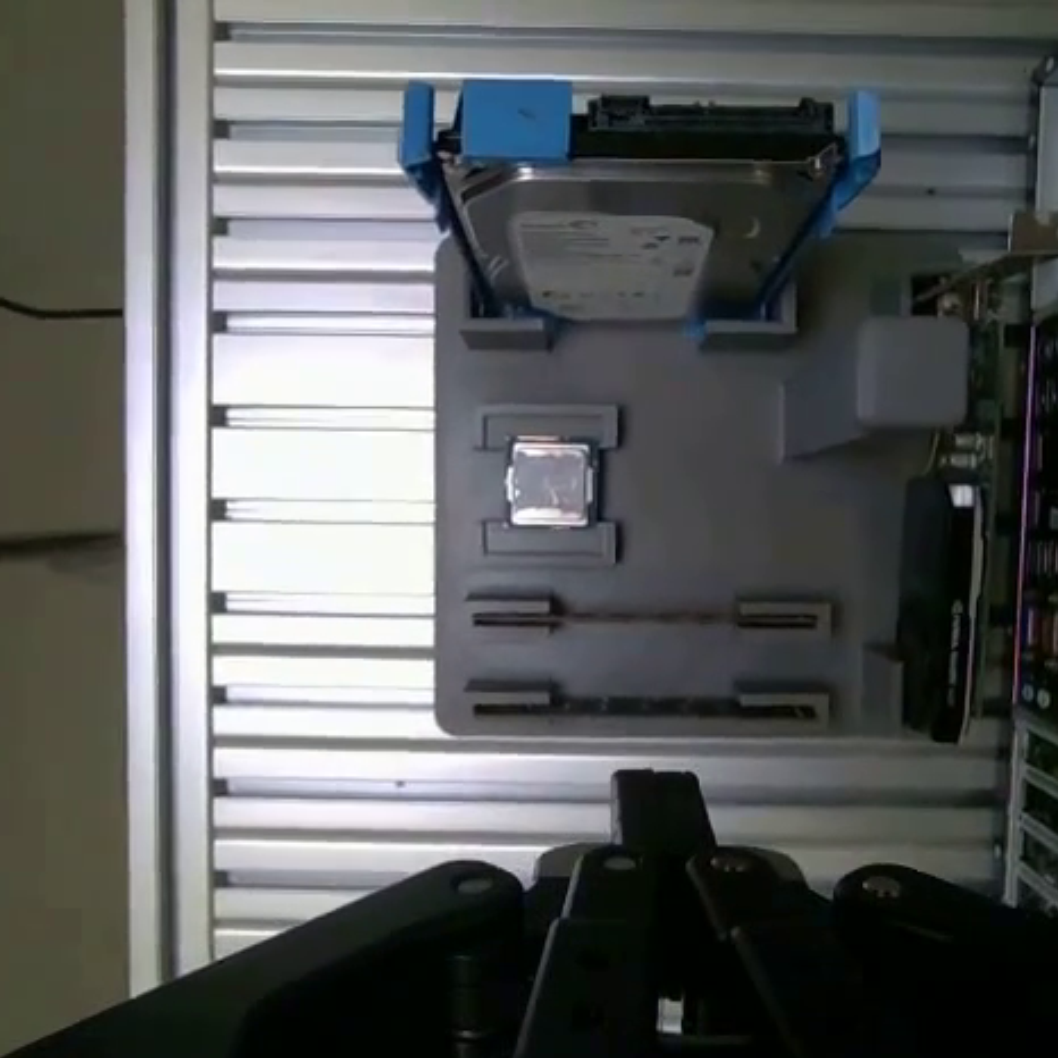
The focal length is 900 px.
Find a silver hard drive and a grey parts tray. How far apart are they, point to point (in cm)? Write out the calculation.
Silver hard drive: pixel (636, 228), depth: about 25.5 cm
Grey parts tray: pixel (659, 548), depth: about 36.9 cm
Gap across the image: about 9.1 cm
Depth gap = 36.9 - 25.5 = 11.4 cm
Distance = sqrt(gap across the image^2 + depth gap^2) = sqrt(9.1^2 + 11.4^2) = 14.6 cm
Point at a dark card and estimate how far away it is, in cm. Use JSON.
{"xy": [943, 591], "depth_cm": 30.3}
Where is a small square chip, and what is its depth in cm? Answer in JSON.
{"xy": [550, 482], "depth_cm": 35.7}
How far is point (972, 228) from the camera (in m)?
0.371
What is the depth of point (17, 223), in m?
1.146
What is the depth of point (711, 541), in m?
0.369
